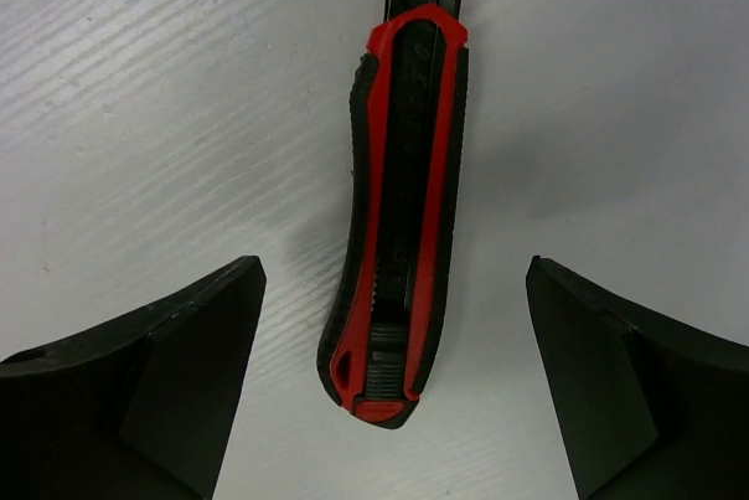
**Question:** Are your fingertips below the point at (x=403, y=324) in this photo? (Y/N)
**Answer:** N

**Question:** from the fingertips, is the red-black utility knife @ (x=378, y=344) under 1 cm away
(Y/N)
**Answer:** N

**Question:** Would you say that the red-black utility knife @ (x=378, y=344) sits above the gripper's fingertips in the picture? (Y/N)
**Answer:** N

